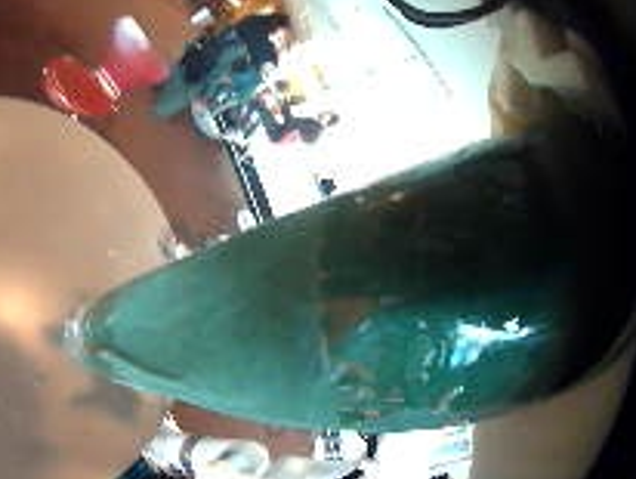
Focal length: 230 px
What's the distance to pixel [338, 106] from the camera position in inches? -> 135.8 inches.
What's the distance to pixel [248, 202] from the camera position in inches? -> 132.6 inches.
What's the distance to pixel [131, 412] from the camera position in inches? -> 11.7 inches.
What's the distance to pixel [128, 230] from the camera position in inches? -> 17.6 inches.
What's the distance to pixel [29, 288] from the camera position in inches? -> 7.1 inches.
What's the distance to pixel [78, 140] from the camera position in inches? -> 13.5 inches.
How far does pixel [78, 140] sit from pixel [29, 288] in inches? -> 15.8 inches.
